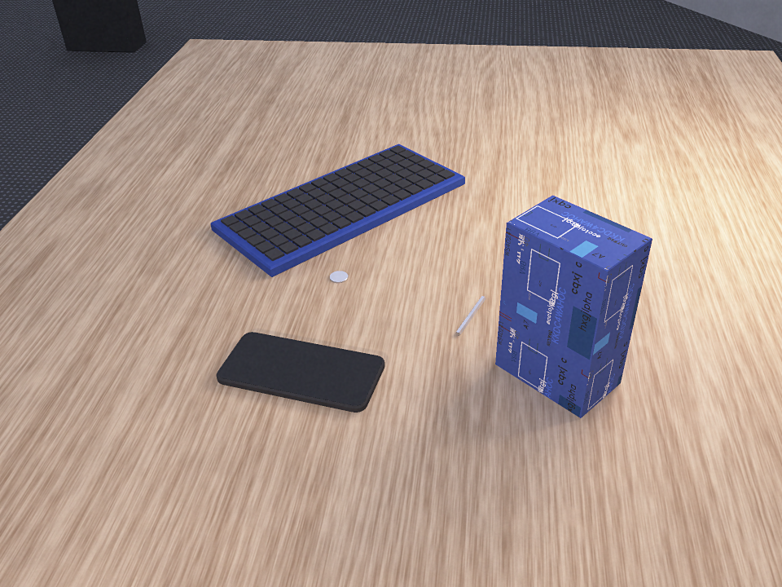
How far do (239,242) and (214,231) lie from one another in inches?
2.19

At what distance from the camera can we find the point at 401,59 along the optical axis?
52.87 inches

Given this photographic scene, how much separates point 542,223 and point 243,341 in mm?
313

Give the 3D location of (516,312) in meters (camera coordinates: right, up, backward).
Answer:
(0.109, -0.017, -0.657)

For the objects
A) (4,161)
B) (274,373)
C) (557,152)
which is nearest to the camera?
(274,373)

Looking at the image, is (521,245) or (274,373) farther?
(274,373)

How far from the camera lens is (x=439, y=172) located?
97.8 centimetres

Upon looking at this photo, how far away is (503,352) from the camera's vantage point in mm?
696

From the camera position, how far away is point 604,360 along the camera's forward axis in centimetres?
63.5

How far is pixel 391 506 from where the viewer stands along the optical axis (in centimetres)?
58.9

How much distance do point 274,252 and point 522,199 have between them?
0.324 metres

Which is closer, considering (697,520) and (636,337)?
(697,520)

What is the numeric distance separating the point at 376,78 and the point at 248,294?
607 mm

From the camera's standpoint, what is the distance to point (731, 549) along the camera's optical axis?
0.552 meters

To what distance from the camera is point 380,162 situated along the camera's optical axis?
1.003m

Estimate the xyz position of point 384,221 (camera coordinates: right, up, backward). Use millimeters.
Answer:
(-8, 87, -911)

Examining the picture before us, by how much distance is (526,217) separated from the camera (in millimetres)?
620
